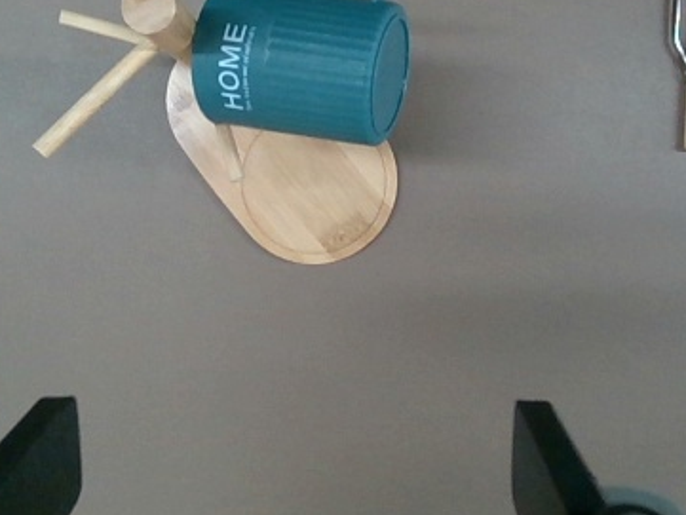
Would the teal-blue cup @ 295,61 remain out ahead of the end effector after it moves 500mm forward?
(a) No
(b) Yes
a
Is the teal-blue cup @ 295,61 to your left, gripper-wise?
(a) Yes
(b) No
a
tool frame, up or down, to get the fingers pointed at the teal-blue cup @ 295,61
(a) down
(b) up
b
